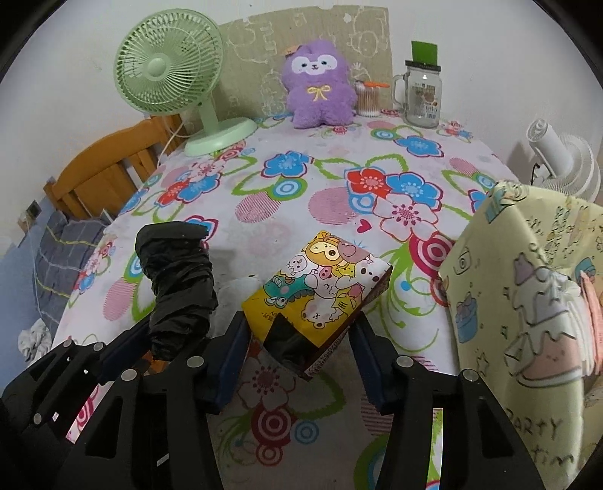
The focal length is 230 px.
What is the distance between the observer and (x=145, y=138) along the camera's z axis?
0.497 m

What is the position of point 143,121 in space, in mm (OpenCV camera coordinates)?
(-443, -388, 459)

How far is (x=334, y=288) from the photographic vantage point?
0.367 ft

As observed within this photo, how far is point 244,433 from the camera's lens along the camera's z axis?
0.380ft

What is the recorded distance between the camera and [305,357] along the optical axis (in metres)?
0.097

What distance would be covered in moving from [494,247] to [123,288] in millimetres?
327

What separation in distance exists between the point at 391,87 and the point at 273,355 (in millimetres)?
594

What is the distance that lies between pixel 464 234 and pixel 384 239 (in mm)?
87

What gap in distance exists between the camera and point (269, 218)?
0.238 metres

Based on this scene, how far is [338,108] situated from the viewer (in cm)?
36.3

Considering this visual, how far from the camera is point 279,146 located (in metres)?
0.358

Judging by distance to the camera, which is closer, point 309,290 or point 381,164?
point 309,290

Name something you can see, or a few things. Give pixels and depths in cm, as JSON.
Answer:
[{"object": "cartoon-printed box", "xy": [320, 287], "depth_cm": 11.4}]

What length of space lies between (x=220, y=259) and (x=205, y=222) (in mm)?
67

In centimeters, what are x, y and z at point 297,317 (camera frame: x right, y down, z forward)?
(-0.1, 2.8, 10.7)

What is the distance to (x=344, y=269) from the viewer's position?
11.7 centimetres

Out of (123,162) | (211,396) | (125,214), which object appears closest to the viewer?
(211,396)

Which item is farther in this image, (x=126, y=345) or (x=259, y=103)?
(x=259, y=103)
